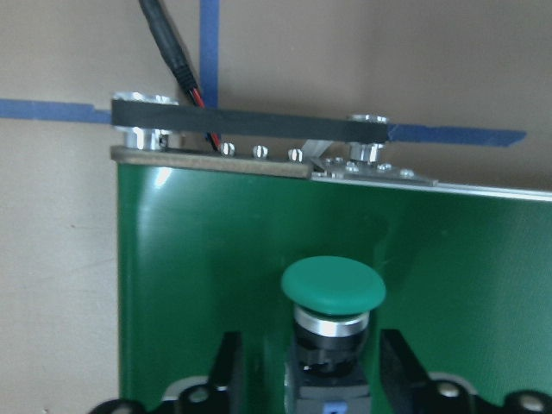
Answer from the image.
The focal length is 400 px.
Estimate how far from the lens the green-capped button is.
Roughly 14.9 centimetres
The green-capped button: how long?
Roughly 4.0 centimetres
